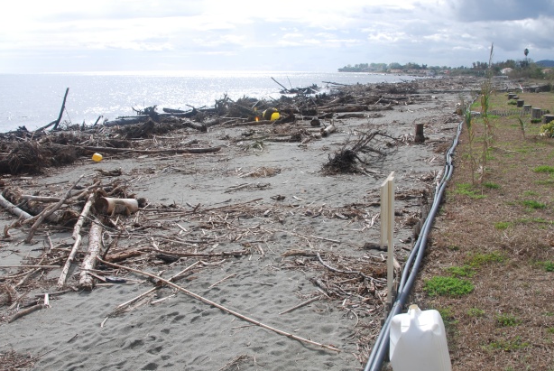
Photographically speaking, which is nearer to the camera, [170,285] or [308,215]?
[170,285]

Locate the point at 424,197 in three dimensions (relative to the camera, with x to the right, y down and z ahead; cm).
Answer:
(234, 19, 761)

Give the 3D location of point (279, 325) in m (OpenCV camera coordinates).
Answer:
(0.02, 1.24, 4.24)

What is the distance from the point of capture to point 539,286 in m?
4.21

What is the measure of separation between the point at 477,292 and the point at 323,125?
16462 millimetres

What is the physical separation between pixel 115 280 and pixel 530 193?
19.7 ft

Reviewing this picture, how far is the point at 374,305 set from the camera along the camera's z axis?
4.43 meters

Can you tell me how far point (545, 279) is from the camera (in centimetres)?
435

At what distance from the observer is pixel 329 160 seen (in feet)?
35.6

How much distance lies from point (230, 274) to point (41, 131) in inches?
583

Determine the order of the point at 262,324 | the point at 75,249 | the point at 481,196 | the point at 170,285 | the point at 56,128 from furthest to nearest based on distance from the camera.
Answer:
the point at 56,128
the point at 481,196
the point at 75,249
the point at 170,285
the point at 262,324

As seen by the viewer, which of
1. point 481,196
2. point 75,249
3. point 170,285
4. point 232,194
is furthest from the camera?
point 232,194

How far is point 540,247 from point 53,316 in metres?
5.02

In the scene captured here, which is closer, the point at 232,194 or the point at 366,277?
the point at 366,277

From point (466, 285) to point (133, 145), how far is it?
593 inches

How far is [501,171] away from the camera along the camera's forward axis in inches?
349

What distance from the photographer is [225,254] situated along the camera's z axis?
596cm

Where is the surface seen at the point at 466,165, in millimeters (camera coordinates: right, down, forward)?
(3895, -408, 9879)

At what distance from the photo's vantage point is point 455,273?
4.61m

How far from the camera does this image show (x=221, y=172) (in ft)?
38.4

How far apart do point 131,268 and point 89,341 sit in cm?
152

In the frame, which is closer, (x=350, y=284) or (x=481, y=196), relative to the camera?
(x=350, y=284)

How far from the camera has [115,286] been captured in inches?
209
